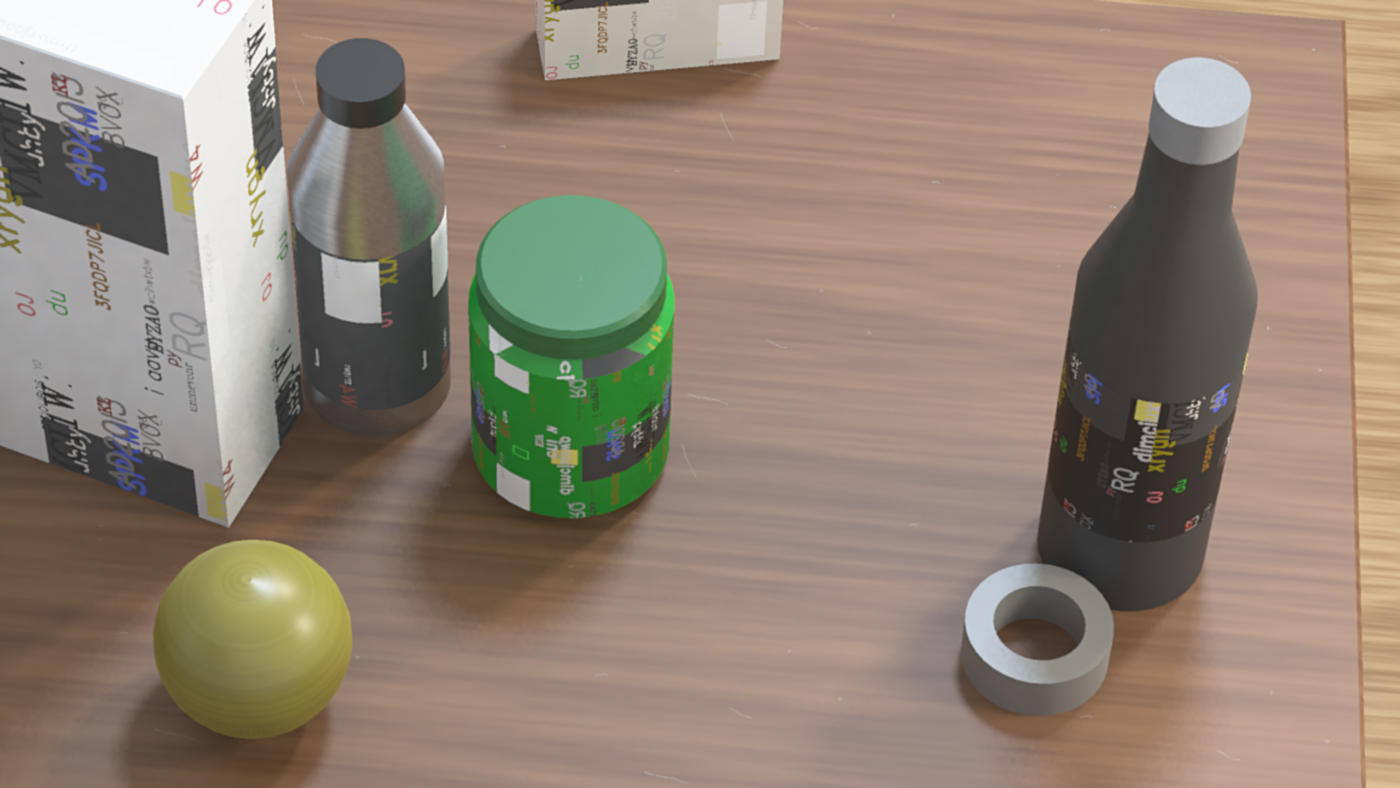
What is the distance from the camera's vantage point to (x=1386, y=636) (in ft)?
7.88

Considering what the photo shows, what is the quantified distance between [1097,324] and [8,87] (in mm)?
360

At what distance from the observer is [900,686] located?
53.47 inches

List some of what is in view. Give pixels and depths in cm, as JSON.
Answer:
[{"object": "ball", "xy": [252, 639], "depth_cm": 128.9}, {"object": "bottle", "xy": [369, 248], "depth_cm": 134.4}]

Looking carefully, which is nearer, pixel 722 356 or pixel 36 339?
pixel 36 339

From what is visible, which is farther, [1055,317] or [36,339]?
[1055,317]

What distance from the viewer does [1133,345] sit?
4.187 ft

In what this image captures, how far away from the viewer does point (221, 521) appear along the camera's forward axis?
1.39m

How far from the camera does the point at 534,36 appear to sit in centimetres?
155.5

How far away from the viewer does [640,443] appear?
54.22 inches

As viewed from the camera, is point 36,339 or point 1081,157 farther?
point 1081,157

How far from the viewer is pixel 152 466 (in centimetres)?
138.4

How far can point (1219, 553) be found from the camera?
1.40 m

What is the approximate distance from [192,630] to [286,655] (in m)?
0.03

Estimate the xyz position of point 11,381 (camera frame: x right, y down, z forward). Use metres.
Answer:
(-0.242, -0.004, 1.381)

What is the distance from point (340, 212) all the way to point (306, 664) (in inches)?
6.13

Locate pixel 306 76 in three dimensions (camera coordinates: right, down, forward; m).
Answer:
(-0.154, -0.124, 1.537)

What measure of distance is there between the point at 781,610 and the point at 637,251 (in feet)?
0.45
